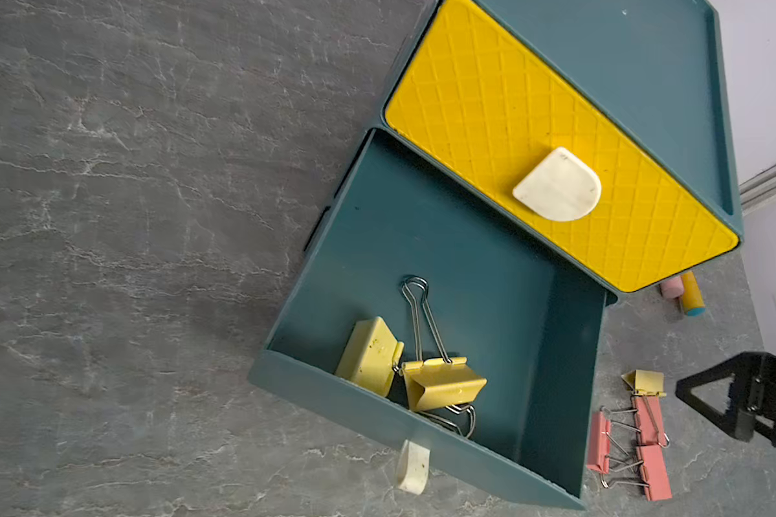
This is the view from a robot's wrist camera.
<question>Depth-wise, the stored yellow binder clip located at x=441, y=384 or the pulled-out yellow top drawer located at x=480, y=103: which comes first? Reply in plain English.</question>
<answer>That's the pulled-out yellow top drawer.</answer>
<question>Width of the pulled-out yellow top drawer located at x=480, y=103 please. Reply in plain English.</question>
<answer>It measures about 6.4 centimetres.</answer>
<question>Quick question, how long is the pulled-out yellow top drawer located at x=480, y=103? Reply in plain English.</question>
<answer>Looks like 17.7 centimetres.</answer>
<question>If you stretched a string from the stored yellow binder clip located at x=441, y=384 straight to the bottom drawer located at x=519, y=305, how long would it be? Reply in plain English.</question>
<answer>Best guess: 9.9 centimetres.</answer>
